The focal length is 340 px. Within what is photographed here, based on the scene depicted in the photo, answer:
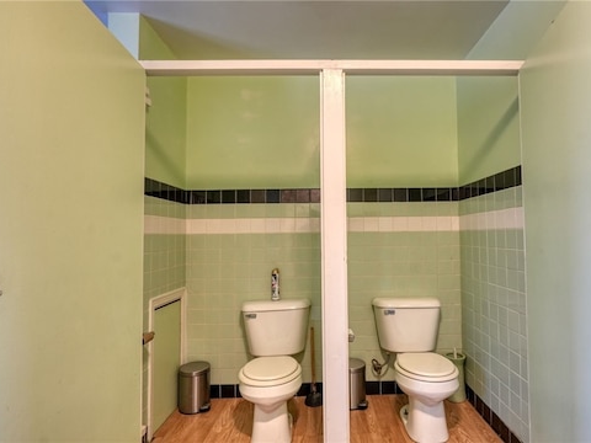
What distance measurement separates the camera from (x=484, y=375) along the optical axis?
6.35 feet

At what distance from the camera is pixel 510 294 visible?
163cm

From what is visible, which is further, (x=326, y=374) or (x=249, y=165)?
(x=249, y=165)

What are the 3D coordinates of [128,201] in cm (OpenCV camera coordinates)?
(-65, -8, 144)

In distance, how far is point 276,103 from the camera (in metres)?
2.50

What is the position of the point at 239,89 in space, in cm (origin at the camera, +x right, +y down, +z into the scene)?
(-39, -94, 252)

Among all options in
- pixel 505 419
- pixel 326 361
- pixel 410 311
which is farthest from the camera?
pixel 410 311

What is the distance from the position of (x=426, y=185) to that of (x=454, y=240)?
17.3 inches

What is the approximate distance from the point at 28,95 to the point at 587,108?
1.53 metres

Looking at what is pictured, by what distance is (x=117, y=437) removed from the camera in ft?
4.44

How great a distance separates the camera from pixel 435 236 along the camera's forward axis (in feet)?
7.67

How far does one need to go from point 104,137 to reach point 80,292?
20.9 inches

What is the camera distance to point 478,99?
78.2 inches

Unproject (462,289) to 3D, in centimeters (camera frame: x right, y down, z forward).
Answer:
(116, 47, 228)

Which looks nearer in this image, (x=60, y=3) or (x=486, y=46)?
(x=60, y=3)

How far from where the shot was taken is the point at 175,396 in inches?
89.7

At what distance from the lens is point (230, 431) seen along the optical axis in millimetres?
2022

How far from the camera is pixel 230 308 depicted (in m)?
2.44

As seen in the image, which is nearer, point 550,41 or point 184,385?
point 550,41

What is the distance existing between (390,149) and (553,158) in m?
1.35

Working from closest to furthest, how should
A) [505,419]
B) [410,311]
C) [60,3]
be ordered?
[60,3], [505,419], [410,311]

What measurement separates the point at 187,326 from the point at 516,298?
2.03 meters

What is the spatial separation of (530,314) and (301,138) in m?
1.77
